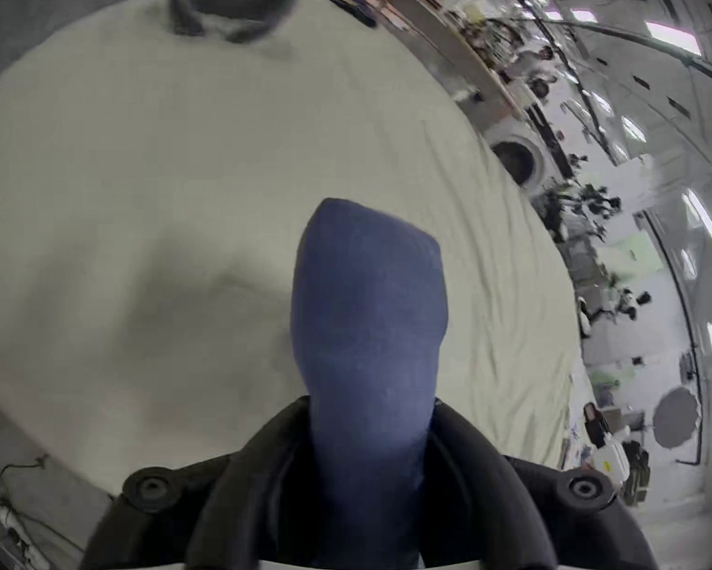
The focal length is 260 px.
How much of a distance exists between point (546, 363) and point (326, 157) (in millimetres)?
819

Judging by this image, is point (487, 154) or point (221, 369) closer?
point (221, 369)

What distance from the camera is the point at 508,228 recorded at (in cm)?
66.2

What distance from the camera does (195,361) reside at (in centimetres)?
16.7

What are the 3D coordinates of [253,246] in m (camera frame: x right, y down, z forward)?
(-0.088, -0.032, 0.215)

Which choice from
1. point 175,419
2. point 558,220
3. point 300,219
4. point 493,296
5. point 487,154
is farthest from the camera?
point 558,220

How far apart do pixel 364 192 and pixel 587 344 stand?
18.355 ft

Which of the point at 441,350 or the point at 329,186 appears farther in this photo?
the point at 441,350

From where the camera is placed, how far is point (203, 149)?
0.196 metres

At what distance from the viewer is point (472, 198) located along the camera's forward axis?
0.543m

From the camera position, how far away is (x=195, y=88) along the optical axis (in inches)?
7.57

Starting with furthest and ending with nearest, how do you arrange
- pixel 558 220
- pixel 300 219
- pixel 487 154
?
pixel 558 220
pixel 487 154
pixel 300 219

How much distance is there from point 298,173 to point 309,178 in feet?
0.044

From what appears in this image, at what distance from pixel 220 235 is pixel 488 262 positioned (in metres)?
0.499

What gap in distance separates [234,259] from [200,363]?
8.7 centimetres

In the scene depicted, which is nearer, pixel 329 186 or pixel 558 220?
pixel 329 186

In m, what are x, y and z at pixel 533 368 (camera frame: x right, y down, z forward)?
(0.462, 0.226, 0.572)

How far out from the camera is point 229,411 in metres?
0.173

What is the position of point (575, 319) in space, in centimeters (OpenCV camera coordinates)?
(120.4, 21.0, 112.0)

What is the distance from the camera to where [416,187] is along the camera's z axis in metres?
0.396

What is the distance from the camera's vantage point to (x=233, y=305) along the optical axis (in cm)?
19.5

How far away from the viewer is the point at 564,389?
0.740m

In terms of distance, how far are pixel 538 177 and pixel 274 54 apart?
1.695 m
